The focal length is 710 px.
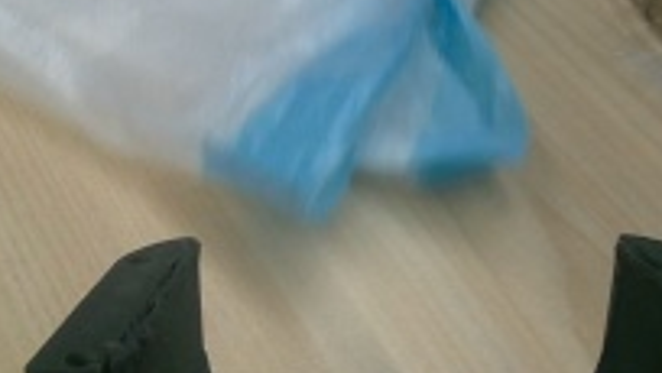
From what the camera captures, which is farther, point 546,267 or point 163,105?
point 163,105

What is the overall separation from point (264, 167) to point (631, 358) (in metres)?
0.105

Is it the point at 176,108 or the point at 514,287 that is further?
the point at 176,108

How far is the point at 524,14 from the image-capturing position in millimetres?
221

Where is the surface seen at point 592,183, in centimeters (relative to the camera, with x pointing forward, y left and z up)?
(18.6, -6.9, 0.1)

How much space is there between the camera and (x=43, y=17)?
206 mm

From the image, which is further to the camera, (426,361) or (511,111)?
(511,111)

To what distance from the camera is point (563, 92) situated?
0.667 feet

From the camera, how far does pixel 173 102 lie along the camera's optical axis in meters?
0.192

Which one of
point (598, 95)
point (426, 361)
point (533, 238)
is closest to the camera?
point (426, 361)

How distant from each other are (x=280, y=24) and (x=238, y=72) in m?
0.022

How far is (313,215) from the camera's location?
173 millimetres

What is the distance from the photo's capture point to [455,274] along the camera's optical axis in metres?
0.168

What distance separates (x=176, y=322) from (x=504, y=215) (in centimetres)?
11.2

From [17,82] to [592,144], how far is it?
156 mm

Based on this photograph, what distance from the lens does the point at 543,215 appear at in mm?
179

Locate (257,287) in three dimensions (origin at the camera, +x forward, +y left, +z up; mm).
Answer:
(162, 17, -23)

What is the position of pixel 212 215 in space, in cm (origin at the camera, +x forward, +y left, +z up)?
(17.2, 2.9, -0.7)

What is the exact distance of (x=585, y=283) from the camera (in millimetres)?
169

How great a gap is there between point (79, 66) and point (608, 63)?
0.152 m

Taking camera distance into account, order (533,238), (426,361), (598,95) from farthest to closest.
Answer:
(598,95) > (533,238) > (426,361)

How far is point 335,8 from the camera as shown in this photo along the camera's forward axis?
8.35 inches

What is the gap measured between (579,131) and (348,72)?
0.066 m
